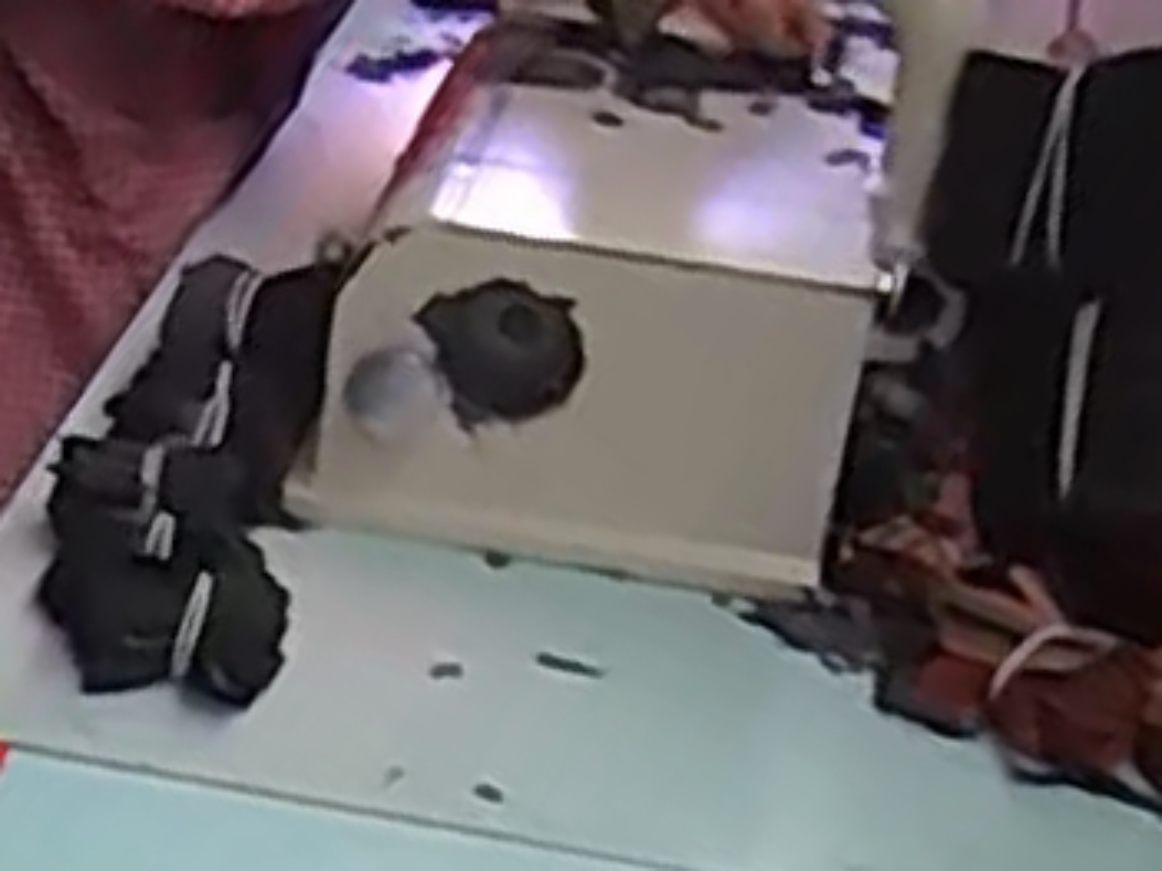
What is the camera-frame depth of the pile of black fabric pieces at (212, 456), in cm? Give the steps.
Edge pixels: (212, 256), (140, 691)
True span parallel to the image plane ≈ 19.2 cm
Span in pixels = √((212 - 140)² + (691 - 256)²) = 441 px
Focal length ≈ 2180 px
Distance from the camera = focal length × true span / span in pixels = 2180 × 19.2 / 441 = 94.9 cm
